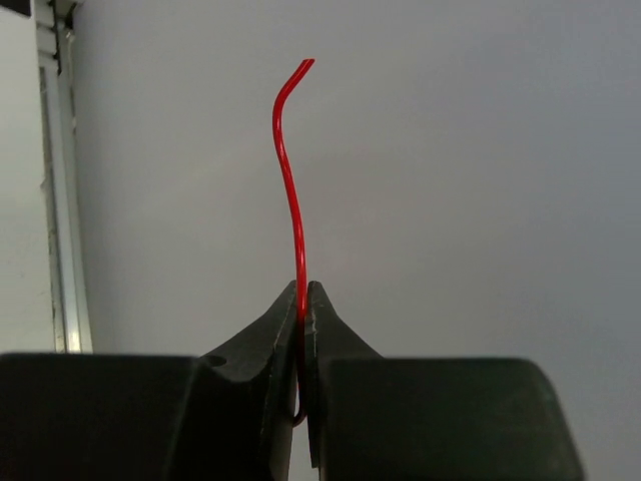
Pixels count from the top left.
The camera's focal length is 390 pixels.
The camera is separated from the surface at column 223, row 104 by 24.6 centimeters.
The camera is separated from the surface at column 624, row 87 by 12.5 centimeters.
The camera is separated from the surface at column 336, row 380 by 3.4 centimeters.
The camera is separated from the surface at column 92, row 284 by 33.9 centimeters.
The camera is separated from the surface at column 237, row 182 by 23.6 centimeters.
The camera is separated from the surface at column 73, row 375 by 3.4 centimeters.
The surface at column 409, row 168 lies at roughly 17.1 centimeters from the camera.
